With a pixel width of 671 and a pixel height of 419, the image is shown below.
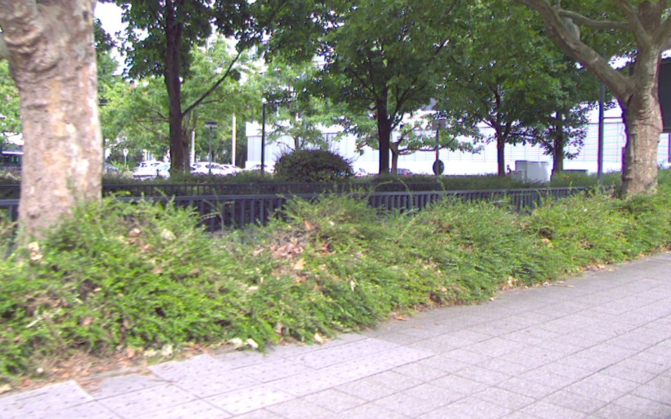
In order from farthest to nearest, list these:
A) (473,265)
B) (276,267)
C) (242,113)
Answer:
(242,113) → (473,265) → (276,267)

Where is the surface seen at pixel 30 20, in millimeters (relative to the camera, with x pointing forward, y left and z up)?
(4204, 1988, 1188)

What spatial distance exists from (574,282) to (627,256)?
2707 mm

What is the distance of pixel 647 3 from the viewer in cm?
1361

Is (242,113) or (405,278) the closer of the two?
(405,278)

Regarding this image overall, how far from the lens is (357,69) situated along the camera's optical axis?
2366 cm

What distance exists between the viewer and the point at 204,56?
96.2ft

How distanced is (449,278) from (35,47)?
175 inches

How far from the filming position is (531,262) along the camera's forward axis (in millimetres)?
8449

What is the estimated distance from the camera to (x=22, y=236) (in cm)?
442

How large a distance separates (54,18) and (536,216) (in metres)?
7.35

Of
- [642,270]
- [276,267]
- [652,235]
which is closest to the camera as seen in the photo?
[276,267]

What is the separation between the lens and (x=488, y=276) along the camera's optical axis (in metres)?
7.70

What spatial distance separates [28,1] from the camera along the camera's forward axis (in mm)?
4137

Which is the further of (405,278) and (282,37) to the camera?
(282,37)

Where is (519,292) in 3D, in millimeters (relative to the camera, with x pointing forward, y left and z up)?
(7807, -1953, -860)

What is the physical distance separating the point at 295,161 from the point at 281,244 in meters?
10.6

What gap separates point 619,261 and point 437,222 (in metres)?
3.54

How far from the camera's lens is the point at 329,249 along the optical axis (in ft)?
21.3

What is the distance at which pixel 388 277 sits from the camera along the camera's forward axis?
20.5 feet

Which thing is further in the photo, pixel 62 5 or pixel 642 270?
pixel 642 270

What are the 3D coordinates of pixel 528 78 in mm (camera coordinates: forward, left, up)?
(24784, -6643, 4404)

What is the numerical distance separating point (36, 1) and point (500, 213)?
19.8 ft
